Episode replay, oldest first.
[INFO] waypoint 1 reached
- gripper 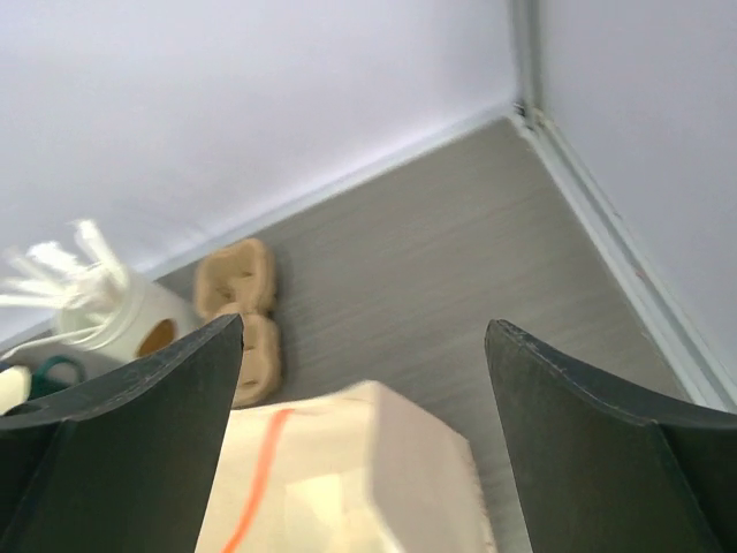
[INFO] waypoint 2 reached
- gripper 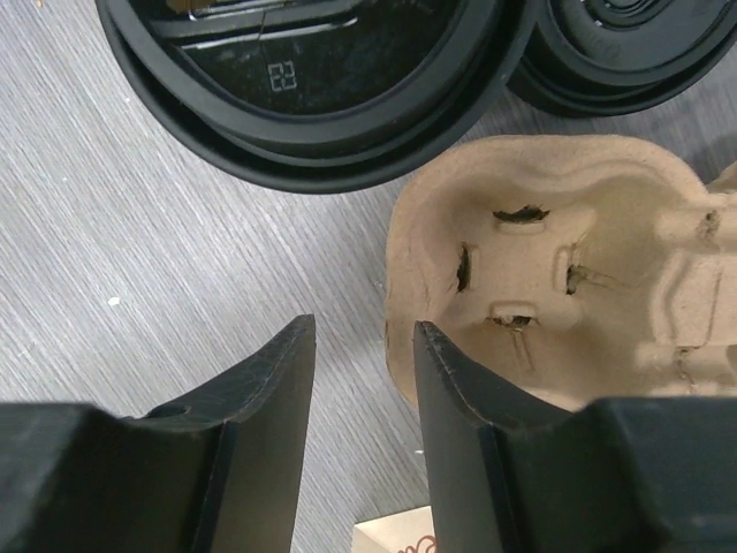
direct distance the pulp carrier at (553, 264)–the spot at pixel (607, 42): 3 inches.
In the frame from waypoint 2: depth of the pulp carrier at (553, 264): 8 inches.
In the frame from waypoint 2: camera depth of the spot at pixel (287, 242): 8 inches.
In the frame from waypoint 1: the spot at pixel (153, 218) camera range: 26 inches.
